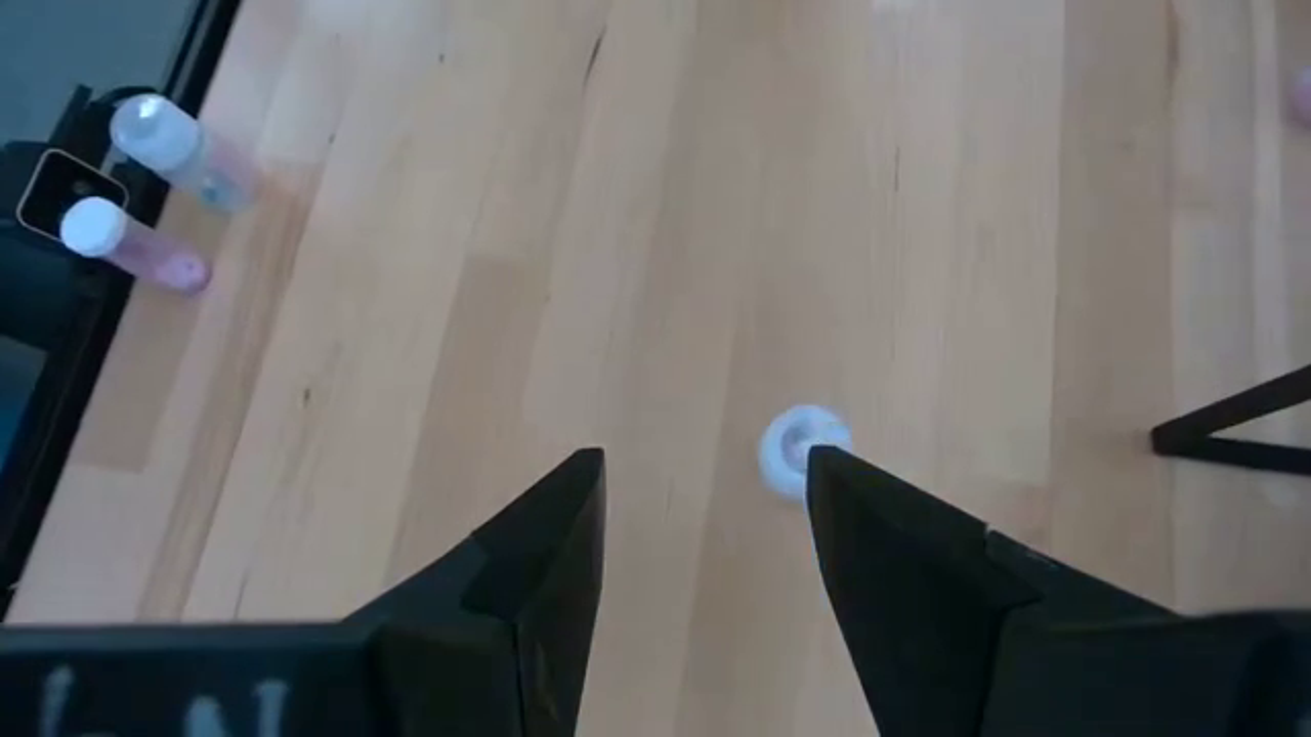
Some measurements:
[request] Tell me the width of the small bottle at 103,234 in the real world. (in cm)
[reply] 2.4
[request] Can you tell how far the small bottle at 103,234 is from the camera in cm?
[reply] 29.7
